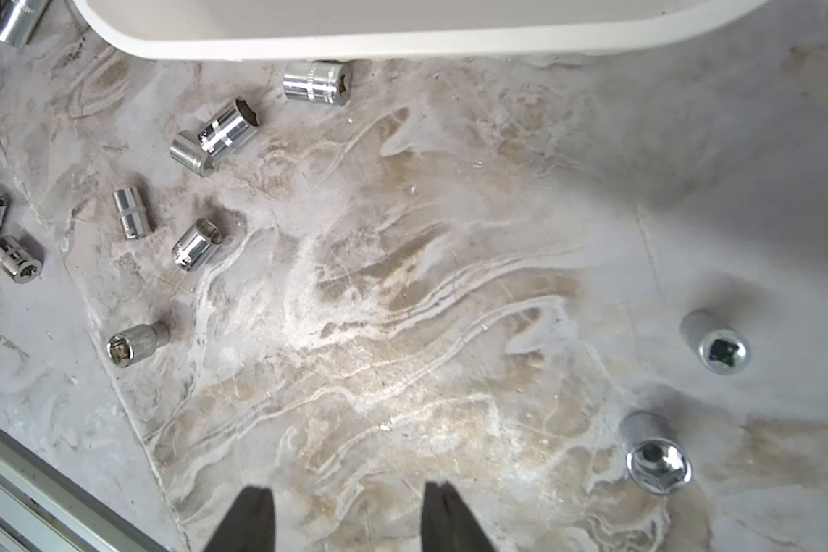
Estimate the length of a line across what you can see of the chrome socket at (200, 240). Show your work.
Physical size ~ 2.6 cm
Endpoints: (177, 265), (215, 225)
Size in the image = sqrt((215 - 177)**2 + (265 - 225)**2) = 55 px
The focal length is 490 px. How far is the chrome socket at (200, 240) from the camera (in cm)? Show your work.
Depth = focal length * physical size / size in the image = 490 * 2.6 / 55 = 23.2 cm
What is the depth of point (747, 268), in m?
0.169
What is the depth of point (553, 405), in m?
0.197
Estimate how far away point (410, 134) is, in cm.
20.8
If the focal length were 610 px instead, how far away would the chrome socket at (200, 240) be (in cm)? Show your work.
Depth = focal length * physical size / size in the image = 610 * 2.6 / 55 = 28.8 cm
